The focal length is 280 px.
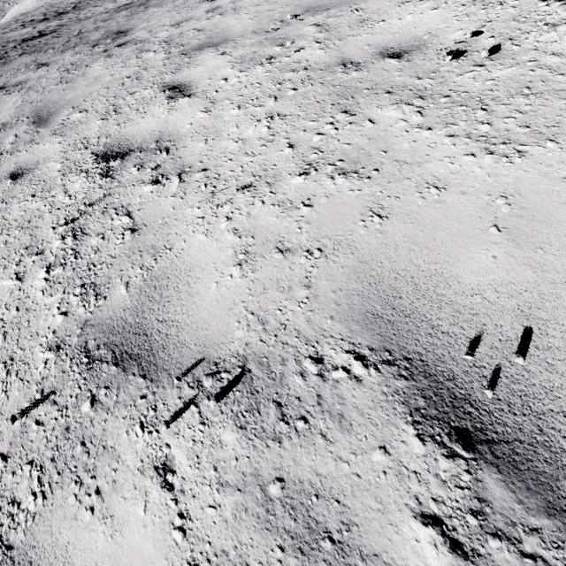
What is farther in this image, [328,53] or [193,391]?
[328,53]

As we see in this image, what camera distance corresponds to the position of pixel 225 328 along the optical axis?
1.54 metres

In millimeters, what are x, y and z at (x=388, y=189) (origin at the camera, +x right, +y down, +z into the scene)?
(641, -566, 1718)

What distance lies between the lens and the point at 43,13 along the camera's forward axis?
2969 centimetres

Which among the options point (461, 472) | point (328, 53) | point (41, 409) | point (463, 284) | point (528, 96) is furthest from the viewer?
point (328, 53)

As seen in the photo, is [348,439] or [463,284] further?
[463,284]

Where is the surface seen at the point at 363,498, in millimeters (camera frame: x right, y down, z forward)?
(299, 795, 1045)

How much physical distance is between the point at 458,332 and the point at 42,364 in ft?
7.66

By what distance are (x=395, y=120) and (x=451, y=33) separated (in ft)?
3.81

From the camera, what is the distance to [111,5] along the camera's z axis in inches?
739

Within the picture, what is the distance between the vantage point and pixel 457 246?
1438 millimetres

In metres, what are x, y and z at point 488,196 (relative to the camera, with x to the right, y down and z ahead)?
(1.12, -0.47, 1.54)

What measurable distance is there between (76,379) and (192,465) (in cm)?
92

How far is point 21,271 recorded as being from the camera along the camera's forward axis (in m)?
2.29

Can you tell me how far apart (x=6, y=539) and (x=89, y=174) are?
9.05 feet

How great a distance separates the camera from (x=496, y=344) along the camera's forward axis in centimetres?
119

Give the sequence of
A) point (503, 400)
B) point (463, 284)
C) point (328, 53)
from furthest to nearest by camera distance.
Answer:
point (328, 53)
point (463, 284)
point (503, 400)

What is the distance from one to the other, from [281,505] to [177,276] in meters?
1.34

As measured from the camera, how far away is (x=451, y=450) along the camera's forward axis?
41.3 inches

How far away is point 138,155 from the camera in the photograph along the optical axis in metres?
2.71

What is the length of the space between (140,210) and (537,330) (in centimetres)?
259

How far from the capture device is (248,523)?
1.10m

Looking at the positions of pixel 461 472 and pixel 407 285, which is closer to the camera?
pixel 461 472
